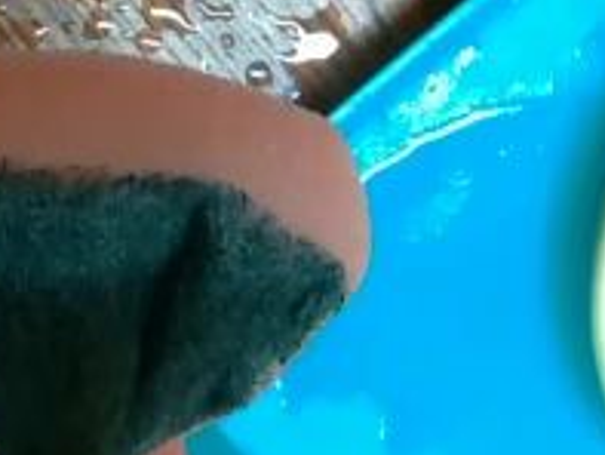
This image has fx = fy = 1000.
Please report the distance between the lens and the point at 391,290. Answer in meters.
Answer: Roughly 0.298 m.
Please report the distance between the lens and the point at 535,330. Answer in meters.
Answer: Roughly 0.315 m.
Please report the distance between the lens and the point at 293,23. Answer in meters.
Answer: Roughly 0.270 m.
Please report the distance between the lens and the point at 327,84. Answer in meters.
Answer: Roughly 0.277 m.
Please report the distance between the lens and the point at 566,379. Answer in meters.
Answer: Roughly 0.323 m.
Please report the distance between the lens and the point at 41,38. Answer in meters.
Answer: Roughly 0.252 m.
